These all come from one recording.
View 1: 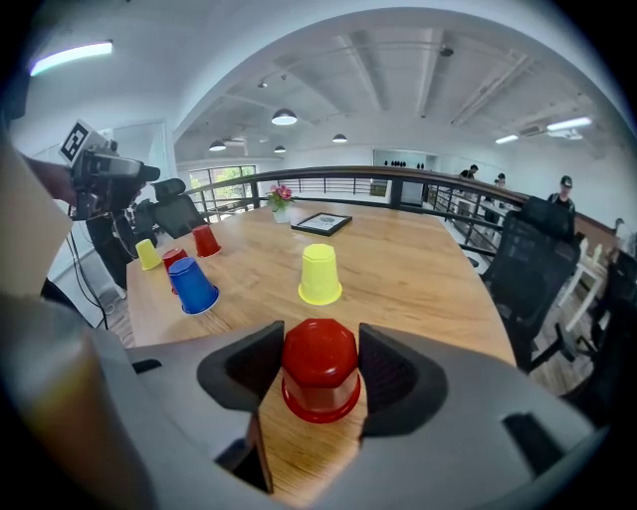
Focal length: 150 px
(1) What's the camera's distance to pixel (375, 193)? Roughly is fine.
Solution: 5.4 meters
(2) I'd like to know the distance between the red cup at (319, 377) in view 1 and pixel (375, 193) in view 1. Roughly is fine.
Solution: 6.2 meters
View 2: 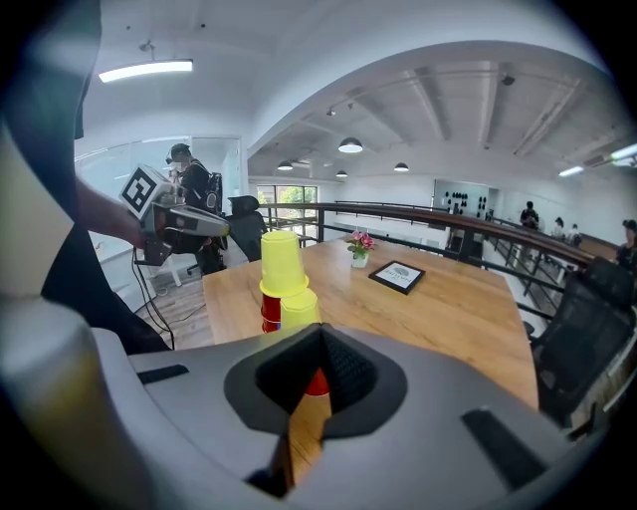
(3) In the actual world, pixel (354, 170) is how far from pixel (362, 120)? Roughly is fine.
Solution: 2.8 meters
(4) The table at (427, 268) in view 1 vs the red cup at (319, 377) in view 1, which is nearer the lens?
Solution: the red cup
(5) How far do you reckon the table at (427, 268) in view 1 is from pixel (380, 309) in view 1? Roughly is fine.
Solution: 0.2 meters
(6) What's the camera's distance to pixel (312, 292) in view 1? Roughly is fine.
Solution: 0.2 meters
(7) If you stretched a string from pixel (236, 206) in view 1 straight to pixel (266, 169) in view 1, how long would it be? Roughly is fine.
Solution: 2.2 meters
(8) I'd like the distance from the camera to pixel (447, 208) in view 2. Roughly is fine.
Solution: 4.7 meters
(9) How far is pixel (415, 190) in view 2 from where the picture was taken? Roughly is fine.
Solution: 5.0 meters
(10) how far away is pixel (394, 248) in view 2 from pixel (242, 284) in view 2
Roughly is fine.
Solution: 0.8 meters
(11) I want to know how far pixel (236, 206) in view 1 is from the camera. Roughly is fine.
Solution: 5.2 meters
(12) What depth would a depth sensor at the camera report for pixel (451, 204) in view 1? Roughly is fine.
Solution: 2.8 meters
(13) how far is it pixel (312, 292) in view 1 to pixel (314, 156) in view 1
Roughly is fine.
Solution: 6.8 meters
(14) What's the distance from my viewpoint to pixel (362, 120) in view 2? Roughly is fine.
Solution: 3.3 meters
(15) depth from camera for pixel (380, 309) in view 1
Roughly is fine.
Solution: 0.2 meters
